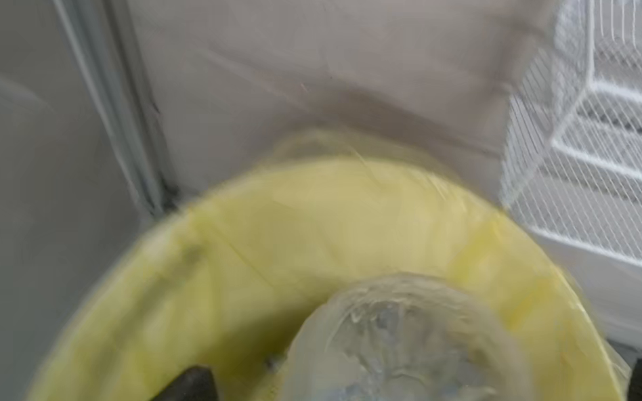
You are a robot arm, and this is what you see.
If I'm looking through this camera, how far away is point [475, 108]?
Answer: Depth: 36.7 cm.
Taking point [154, 391] as the closer one, how much farther is point [59, 223]?
Answer: Point [59, 223] is 19.7 cm farther back.
Say which is nearer to the lens: point [481, 234] or point [124, 59].
Answer: The nearer one is point [481, 234].
From this vantage point, how far off is point [456, 226]?
Answer: It's roughly 29.4 cm from the lens.
Point [450, 250] — depth?
Answer: That's 31.3 cm.
